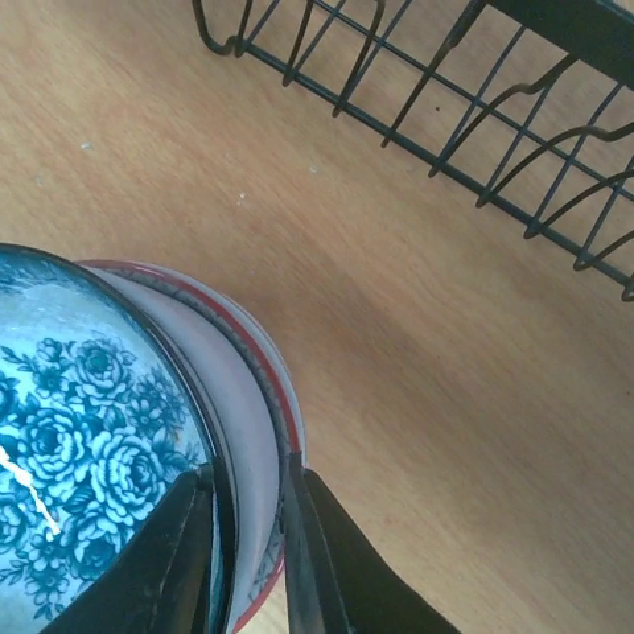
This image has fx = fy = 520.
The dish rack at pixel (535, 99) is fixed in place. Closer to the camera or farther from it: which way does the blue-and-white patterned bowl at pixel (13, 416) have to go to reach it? farther
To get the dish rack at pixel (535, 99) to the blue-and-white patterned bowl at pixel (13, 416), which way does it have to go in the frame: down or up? down
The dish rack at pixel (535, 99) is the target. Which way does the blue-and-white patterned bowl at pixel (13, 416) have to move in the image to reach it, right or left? right
